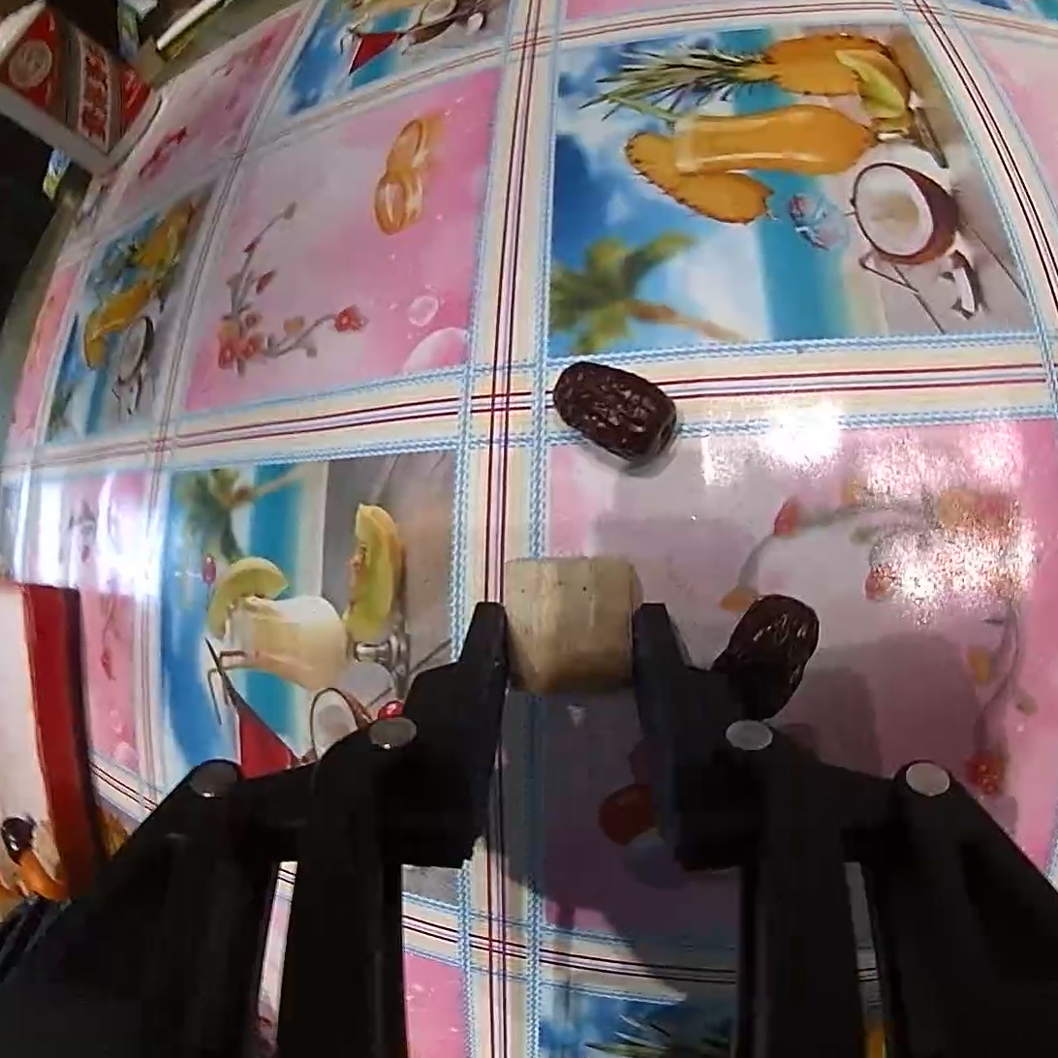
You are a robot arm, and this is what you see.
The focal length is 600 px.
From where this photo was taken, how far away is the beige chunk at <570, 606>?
11.4 centimeters
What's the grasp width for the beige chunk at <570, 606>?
2.4 centimeters
